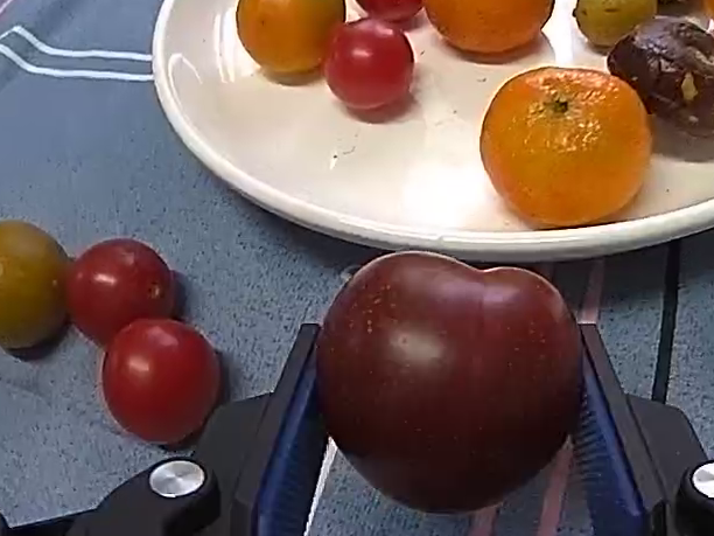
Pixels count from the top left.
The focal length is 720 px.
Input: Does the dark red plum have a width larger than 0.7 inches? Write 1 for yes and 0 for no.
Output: 1
